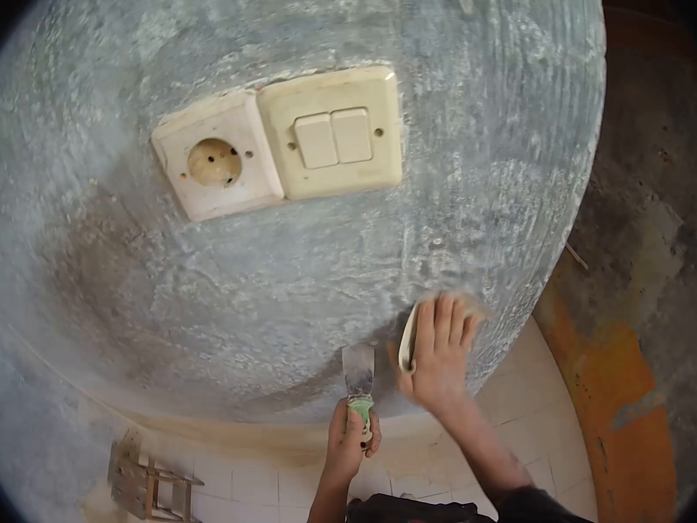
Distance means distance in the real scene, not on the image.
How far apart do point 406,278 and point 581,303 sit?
1599mm

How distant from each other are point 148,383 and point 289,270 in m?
0.539

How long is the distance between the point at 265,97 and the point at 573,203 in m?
0.268

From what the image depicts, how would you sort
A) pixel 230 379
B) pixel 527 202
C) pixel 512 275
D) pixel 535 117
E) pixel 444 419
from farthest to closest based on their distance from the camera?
pixel 230 379, pixel 444 419, pixel 512 275, pixel 527 202, pixel 535 117

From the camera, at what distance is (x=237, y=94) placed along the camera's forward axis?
12.4cm

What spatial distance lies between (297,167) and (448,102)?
105 mm

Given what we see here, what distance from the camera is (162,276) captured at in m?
0.228

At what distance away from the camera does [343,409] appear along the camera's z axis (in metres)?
0.333

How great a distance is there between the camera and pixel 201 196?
16.5 cm

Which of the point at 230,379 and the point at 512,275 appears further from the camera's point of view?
the point at 230,379

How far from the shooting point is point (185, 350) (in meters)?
0.334

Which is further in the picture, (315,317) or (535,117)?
(315,317)

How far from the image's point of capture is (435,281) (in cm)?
24.9

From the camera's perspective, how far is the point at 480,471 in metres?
0.276

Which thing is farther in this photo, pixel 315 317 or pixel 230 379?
pixel 230 379

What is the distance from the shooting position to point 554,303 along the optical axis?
1.374m

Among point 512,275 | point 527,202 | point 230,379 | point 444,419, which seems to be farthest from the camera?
point 230,379

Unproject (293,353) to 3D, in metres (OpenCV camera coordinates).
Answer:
(-0.073, 0.120, 0.334)

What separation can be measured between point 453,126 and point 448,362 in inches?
10.33

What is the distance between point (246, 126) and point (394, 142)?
90 mm

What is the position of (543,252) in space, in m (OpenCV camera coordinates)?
(0.203, -0.011, 0.226)

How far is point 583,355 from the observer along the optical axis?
42.13 inches

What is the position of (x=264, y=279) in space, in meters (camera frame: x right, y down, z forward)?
(-0.078, 0.016, 0.240)
